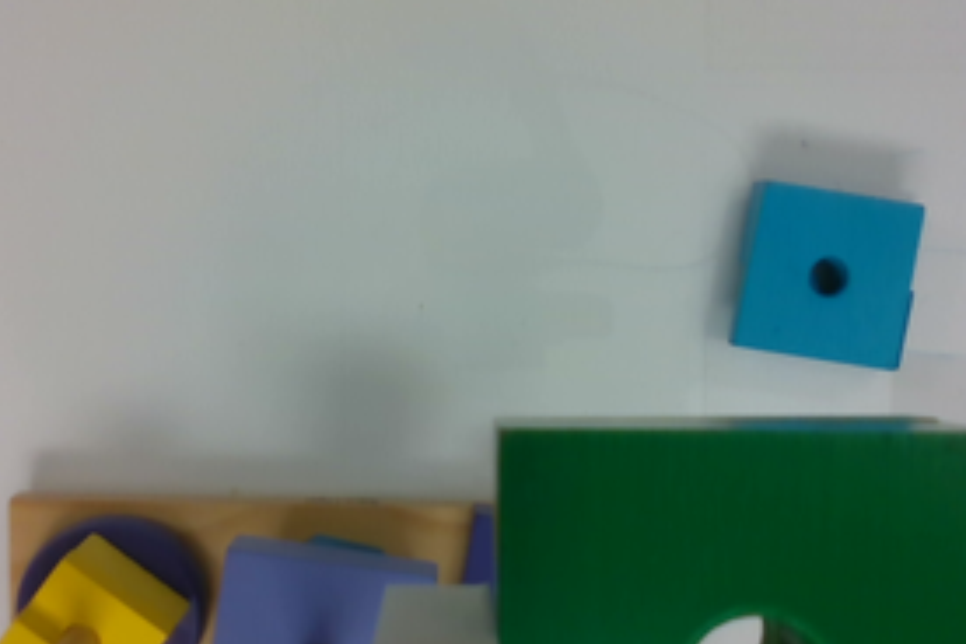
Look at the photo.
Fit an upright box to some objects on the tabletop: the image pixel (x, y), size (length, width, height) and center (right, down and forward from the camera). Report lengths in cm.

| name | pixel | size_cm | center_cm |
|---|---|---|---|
| blue square block | [827, 274] | [7.2, 7.1, 2.2] | [14.5, -2.0, 46.5] |

